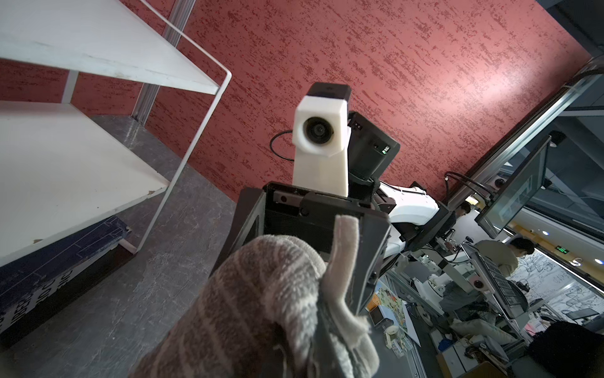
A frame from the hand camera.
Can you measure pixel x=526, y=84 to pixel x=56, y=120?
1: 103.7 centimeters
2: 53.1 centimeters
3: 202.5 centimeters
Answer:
1
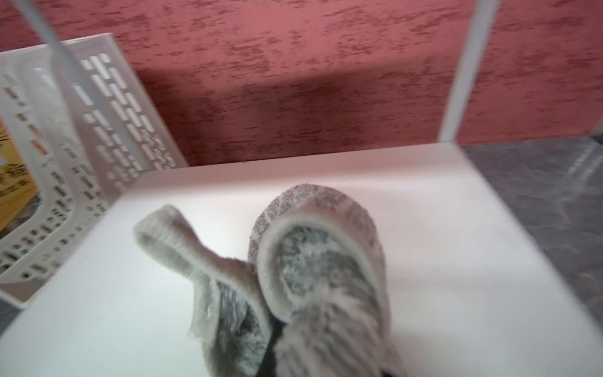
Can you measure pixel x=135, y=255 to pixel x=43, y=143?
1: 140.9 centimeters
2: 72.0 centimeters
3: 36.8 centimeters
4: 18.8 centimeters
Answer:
3
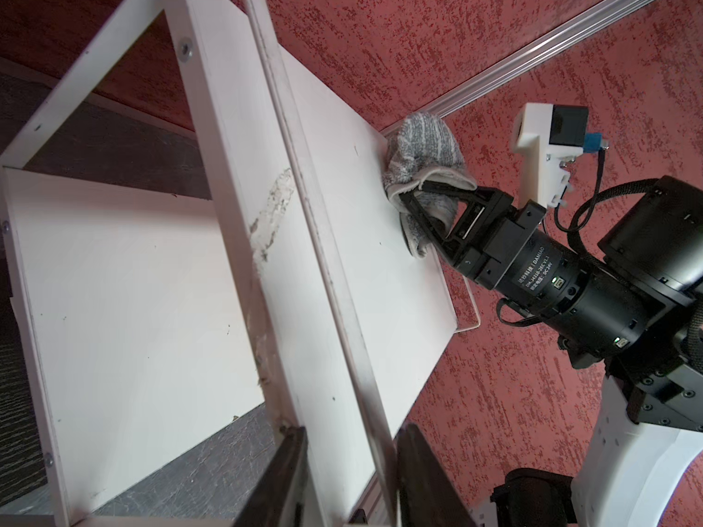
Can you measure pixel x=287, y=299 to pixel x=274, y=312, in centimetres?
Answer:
0.8 centimeters.
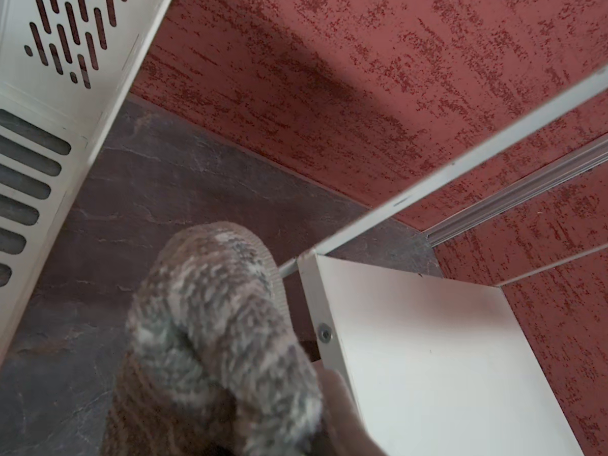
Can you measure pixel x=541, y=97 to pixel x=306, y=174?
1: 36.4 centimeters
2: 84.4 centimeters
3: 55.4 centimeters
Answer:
1
